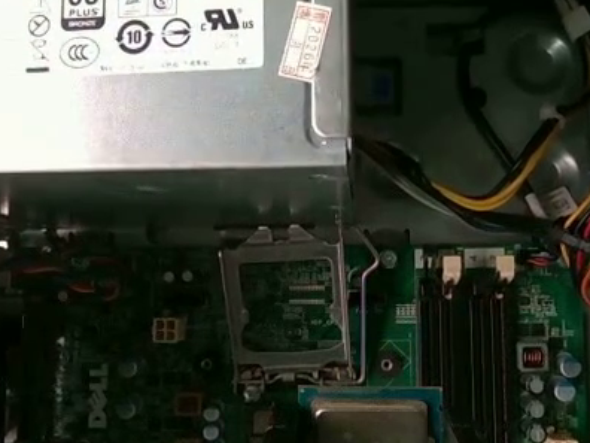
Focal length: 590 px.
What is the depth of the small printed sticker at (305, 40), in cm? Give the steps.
Real span ≈ 1.5 cm
Opposite edges: (296, 78), (314, 4)
Span in the image = √((314 − 296)² + (78 − 4)²) = 76 px
Distance from the camera = focal length × real span ÷ span in the image = 590 × 1.5 ÷ 76 = 11.6 cm
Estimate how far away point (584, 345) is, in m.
0.241
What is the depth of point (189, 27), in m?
0.112
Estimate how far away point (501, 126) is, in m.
0.260
